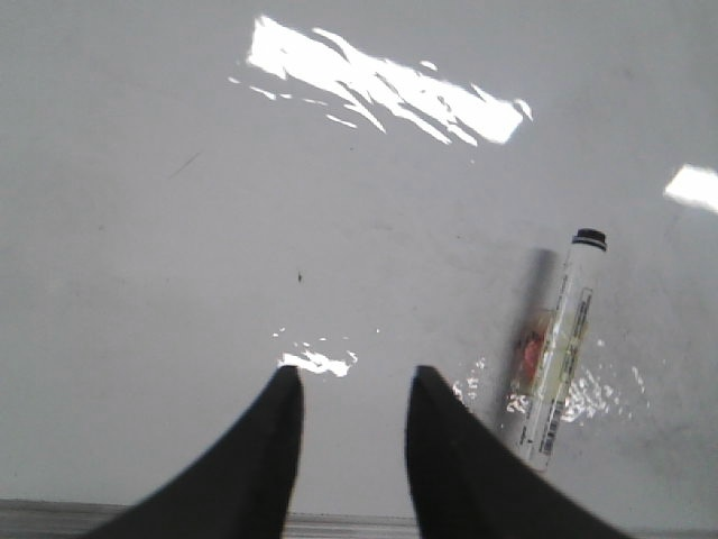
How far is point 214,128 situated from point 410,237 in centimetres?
9.5

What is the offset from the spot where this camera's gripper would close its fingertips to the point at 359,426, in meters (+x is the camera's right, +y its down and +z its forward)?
(0.000, 0.043, 0.119)

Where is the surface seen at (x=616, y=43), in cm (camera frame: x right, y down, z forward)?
(13.8, -10.9, 30.0)

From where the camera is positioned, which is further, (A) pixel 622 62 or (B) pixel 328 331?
(A) pixel 622 62

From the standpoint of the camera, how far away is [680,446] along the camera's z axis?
305mm

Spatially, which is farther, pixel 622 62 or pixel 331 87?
pixel 622 62

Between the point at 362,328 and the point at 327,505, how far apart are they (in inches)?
2.88

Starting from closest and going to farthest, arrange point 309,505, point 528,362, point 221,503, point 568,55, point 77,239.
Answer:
1. point 221,503
2. point 77,239
3. point 309,505
4. point 528,362
5. point 568,55

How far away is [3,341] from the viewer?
0.620 feet

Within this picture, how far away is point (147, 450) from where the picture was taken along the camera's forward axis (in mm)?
204

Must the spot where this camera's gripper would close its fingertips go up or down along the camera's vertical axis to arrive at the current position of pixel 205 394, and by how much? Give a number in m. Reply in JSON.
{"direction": "down", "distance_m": 0.023}

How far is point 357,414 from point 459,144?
131 mm

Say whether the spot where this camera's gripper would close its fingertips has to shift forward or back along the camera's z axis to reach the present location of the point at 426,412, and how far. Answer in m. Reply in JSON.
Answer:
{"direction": "back", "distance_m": 0.019}

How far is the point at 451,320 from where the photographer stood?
0.255 meters

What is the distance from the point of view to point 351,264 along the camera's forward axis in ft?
0.778

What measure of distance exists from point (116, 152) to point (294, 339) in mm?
98

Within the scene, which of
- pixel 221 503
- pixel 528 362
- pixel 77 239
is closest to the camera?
pixel 221 503

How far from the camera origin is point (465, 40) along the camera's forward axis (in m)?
0.262

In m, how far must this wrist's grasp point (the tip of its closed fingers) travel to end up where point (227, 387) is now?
0.114

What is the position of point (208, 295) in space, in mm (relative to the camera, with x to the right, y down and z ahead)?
(-59, 19, 214)

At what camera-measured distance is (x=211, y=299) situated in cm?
21.5

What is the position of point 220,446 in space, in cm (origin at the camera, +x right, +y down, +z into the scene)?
(-2.0, 2.9, 8.1)

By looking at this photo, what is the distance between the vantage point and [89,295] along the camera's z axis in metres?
0.199

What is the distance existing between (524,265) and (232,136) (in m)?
0.151

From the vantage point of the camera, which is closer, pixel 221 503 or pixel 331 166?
pixel 221 503

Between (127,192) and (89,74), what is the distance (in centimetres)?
4.3

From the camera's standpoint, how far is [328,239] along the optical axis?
0.233m
